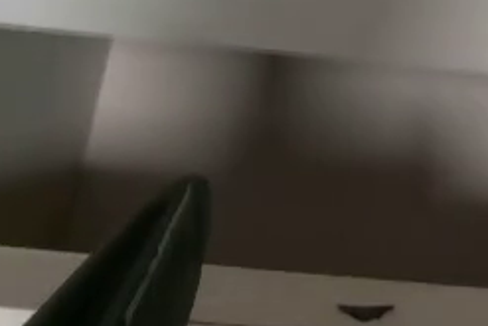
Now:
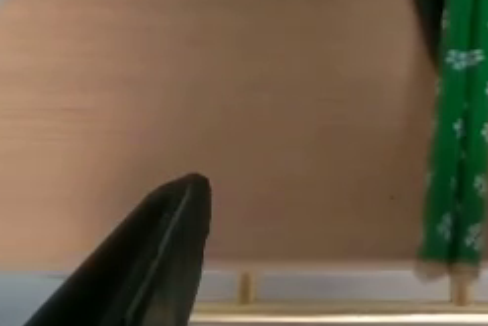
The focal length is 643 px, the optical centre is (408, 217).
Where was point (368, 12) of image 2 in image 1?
out of view
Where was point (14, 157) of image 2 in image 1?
out of view
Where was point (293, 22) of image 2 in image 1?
out of view
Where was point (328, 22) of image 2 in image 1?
out of view
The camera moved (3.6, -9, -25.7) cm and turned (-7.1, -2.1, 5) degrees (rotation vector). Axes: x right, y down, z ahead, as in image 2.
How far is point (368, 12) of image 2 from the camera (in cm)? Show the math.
In image 1: out of view, so can't triangulate
Estimated depth: about 17.2 cm
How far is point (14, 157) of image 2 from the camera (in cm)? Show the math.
In image 1: out of view, so can't triangulate
Estimated depth: about 16.2 cm
